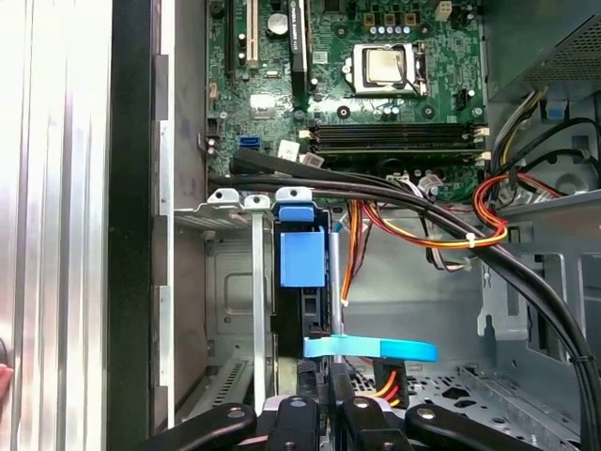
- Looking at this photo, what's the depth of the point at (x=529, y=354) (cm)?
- The point at (x=529, y=354) sits about 27.3cm away.
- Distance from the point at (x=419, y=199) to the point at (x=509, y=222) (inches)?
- 3.6in or so.
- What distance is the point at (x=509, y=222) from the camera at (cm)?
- Around 29.3cm.
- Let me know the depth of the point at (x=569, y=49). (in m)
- The depth is 0.252m.
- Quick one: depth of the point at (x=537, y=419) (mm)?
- 218mm or so.
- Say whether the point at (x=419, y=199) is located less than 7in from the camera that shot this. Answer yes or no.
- No.
